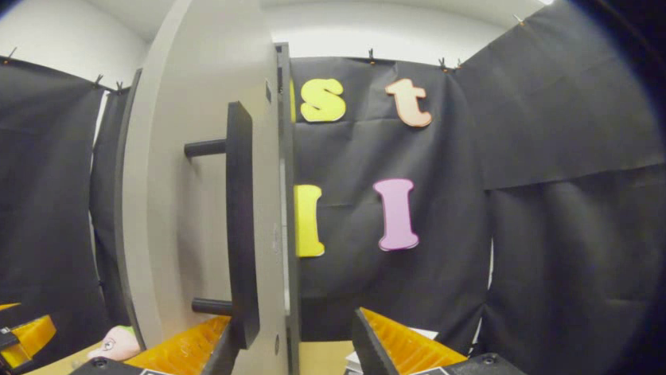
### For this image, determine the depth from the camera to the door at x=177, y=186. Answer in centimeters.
12.9 cm

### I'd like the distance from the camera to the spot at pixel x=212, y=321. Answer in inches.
4.4 in

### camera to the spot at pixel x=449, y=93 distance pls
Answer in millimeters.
1067 mm

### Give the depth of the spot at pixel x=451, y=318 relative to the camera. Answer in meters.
0.886 m

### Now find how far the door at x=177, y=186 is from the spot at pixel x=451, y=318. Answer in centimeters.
116.1 cm

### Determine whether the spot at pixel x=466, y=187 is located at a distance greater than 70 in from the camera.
no

